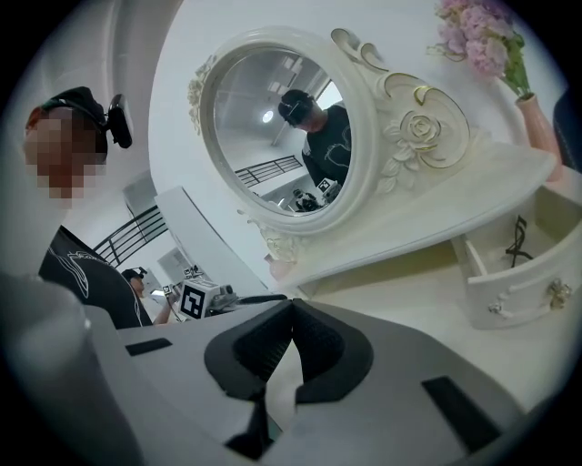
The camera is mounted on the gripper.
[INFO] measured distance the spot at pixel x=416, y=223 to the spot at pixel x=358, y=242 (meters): 0.133
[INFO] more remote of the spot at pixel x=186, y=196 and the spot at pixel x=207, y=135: spot at pixel x=186, y=196
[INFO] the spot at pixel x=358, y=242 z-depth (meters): 0.288
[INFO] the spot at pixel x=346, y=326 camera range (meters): 0.066
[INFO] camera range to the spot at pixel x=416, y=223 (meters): 0.167
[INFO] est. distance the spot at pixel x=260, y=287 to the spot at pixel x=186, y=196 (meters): 0.968
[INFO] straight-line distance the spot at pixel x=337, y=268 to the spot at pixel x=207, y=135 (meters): 0.641
